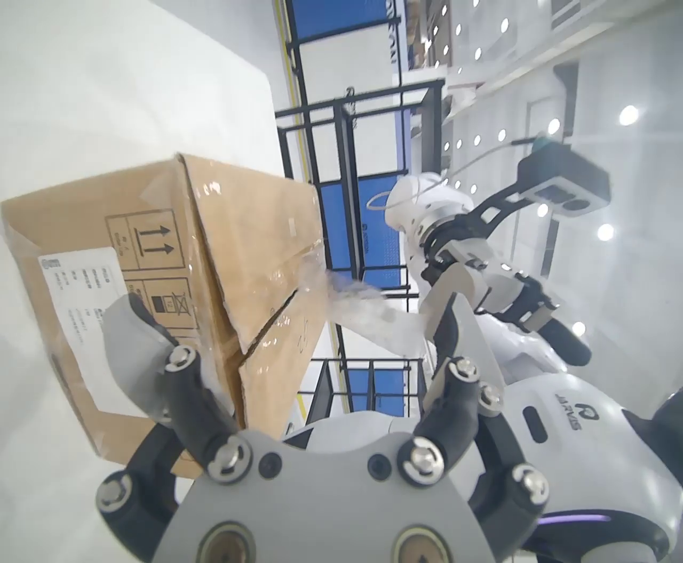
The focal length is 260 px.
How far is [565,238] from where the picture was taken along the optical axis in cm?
395.3

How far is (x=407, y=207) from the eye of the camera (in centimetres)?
32.4

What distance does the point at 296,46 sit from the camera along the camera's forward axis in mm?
2455

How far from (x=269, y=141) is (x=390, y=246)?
276.7 cm

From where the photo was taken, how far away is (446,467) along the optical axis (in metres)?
0.06

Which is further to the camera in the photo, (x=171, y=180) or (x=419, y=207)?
(x=419, y=207)

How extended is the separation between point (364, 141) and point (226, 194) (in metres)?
3.07

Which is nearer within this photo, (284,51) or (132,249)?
(132,249)

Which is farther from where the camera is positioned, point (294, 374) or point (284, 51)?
point (284, 51)

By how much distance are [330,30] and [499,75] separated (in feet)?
10.58

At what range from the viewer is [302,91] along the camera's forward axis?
2.66m

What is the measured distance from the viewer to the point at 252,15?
179.7cm

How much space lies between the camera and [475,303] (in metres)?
0.22

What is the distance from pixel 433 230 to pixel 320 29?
320.7 cm

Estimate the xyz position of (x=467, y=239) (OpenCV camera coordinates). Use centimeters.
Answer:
(14.1, -4.7, 25.2)

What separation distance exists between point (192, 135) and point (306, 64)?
2.99 metres

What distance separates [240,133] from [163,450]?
0.55m

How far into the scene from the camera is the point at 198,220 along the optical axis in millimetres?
144

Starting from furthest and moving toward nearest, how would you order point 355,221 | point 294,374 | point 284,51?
1. point 284,51
2. point 355,221
3. point 294,374

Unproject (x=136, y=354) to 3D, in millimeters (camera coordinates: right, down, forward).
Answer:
(-54, 19, 71)

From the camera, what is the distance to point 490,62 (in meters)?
3.91

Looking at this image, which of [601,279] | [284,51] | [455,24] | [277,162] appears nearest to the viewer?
[277,162]

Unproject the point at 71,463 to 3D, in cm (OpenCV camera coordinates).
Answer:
(-22.7, 15.8, 20.4)
